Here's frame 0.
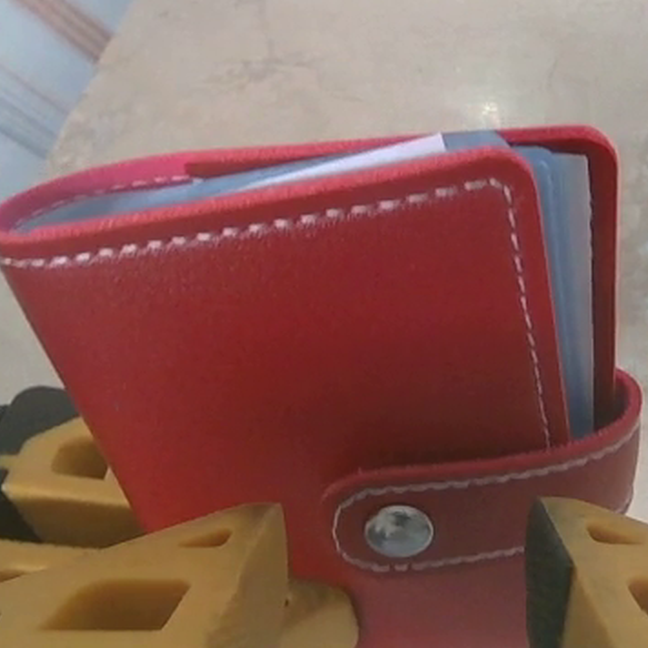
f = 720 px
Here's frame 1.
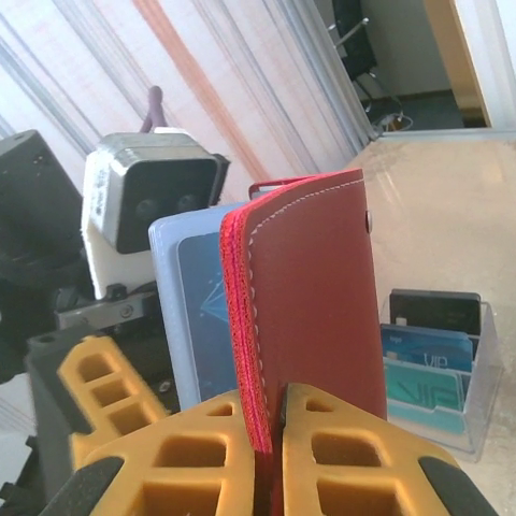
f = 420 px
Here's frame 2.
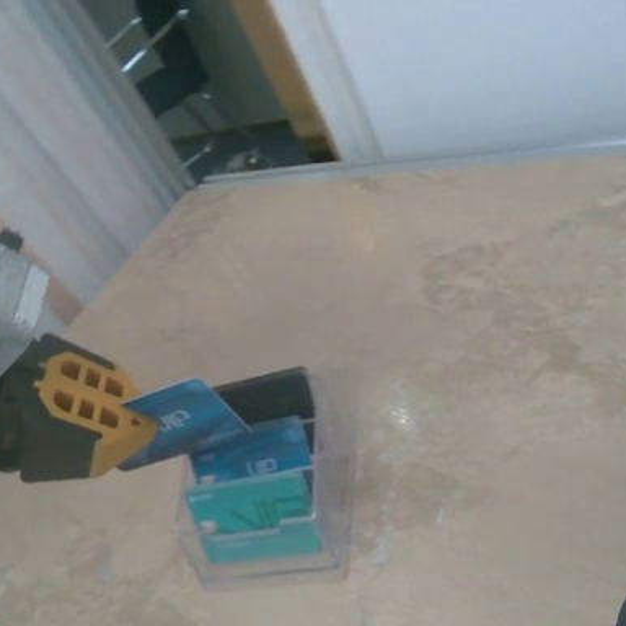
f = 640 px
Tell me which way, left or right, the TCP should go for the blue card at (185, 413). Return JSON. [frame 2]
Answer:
{"result": "left"}
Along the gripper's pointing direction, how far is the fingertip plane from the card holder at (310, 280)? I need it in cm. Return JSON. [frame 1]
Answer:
{"result_cm": 2.6}
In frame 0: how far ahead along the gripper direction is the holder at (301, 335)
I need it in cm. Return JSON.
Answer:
{"result_cm": 0.5}
